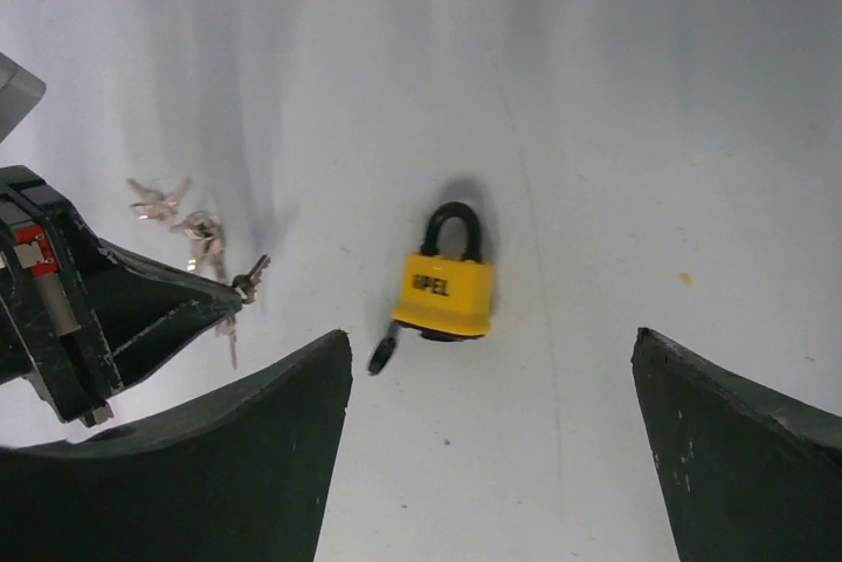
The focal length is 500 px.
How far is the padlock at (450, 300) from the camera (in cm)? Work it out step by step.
Actual span ≈ 4.7 cm
Opposite edges: (401, 282), (489, 314)
Apparent span = sqrt((489 - 401)^2 + (314 - 282)^2) = 94 px
Distance from the camera = focal length * actual span / apparent span = 500 * 4.7 / 94 = 25.0 cm
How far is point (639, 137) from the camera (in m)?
0.220
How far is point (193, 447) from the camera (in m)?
0.071
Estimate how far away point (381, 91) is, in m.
0.275
